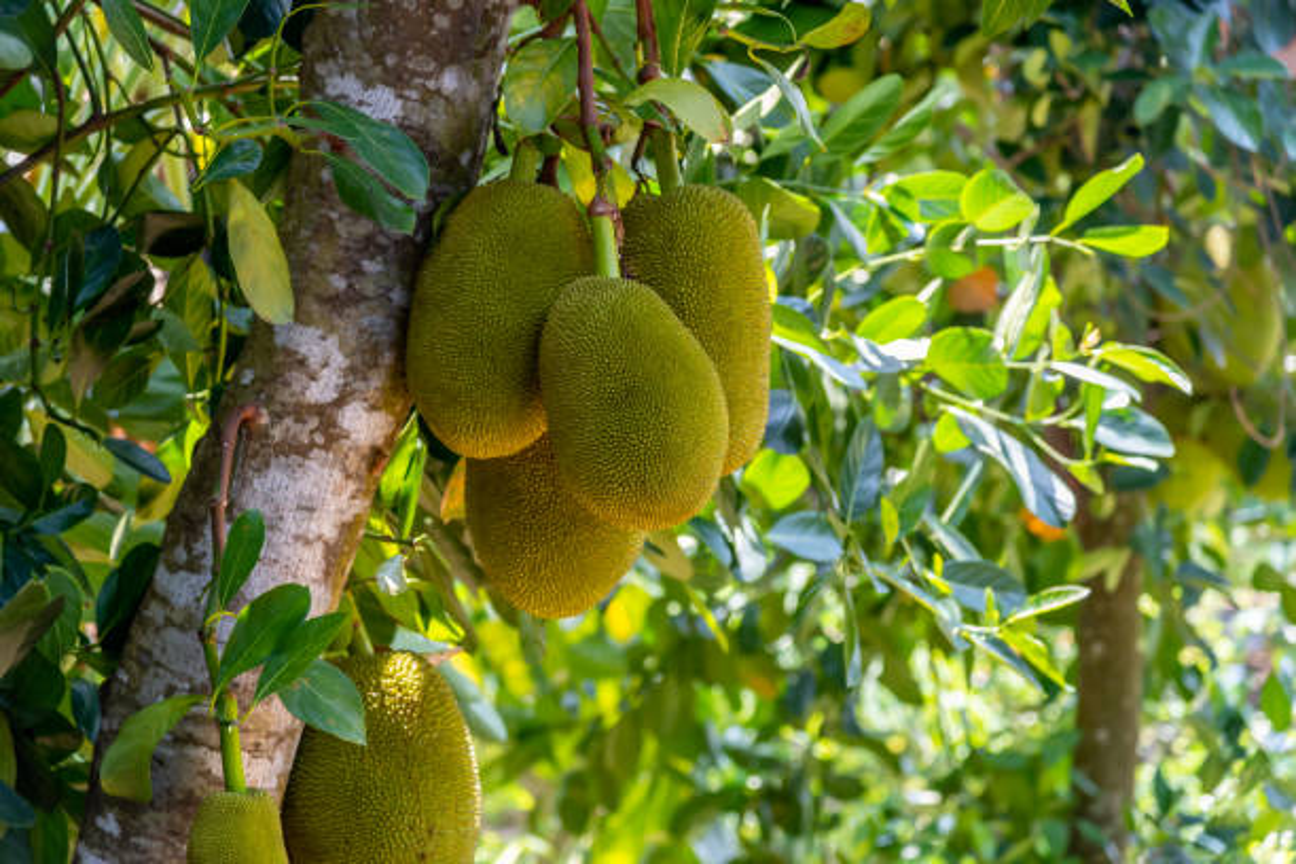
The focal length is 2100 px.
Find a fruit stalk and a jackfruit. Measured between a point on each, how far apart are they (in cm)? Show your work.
Fruit stalk: at (212, 604), depth ≈ 235.4 cm
Jackfruit: at (710, 293), depth ≈ 257.3 cm
Offset across the image ≈ 67.2 cm
Depth offset = 257.3 - 235.4 = 21.9 cm
Straight-line distance = sqrt(offset across the image^2 + depth offset^2) = sqrt(67.2^2 + 21.9^2) = 70.7 cm
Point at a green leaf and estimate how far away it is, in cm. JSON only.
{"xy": [259, 257], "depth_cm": 242.0}
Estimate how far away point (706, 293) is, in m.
2.572
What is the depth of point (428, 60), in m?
2.539
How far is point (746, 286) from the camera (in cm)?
260.0
